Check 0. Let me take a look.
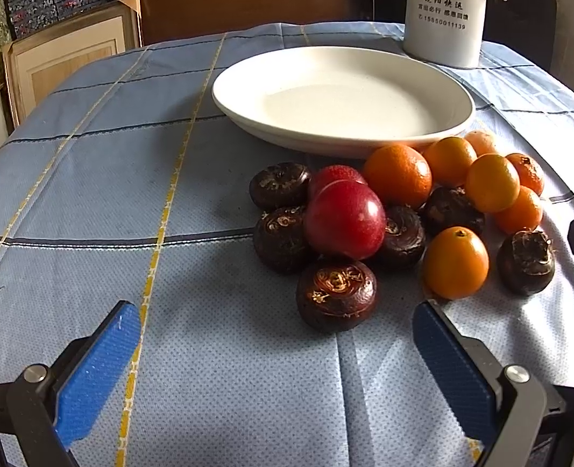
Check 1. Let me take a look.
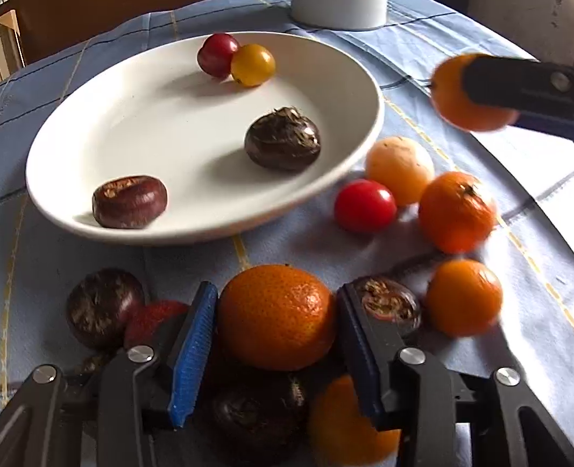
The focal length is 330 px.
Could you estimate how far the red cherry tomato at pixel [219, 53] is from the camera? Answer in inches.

around 9.9 inches

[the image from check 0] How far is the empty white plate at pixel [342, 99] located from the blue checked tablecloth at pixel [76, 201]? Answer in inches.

around 11.0 inches

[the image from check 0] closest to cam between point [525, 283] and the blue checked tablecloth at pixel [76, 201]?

point [525, 283]

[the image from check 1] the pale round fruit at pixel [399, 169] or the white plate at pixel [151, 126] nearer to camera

the pale round fruit

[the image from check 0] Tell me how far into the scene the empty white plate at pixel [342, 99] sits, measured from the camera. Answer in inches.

around 12.8 inches

